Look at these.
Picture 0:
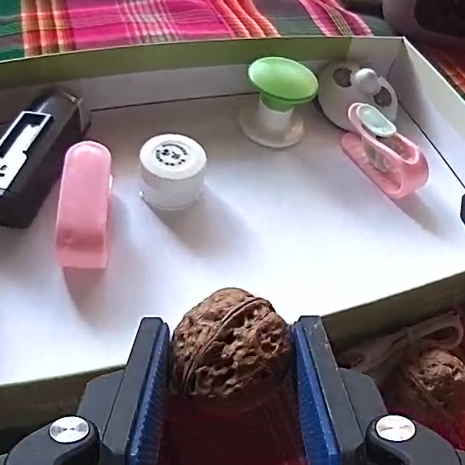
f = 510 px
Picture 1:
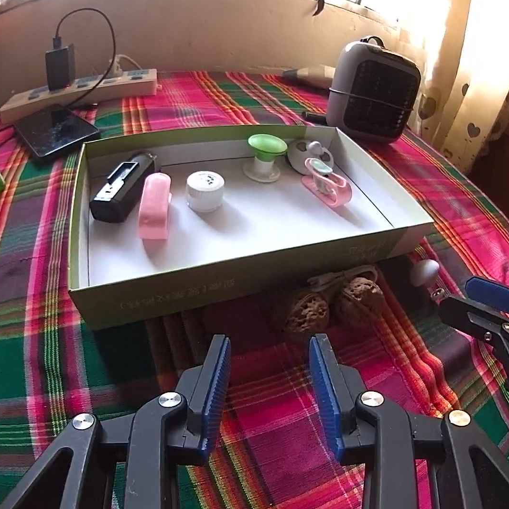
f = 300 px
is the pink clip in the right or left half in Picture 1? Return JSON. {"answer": "left"}
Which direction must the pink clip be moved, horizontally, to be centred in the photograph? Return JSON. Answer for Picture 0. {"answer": "left"}
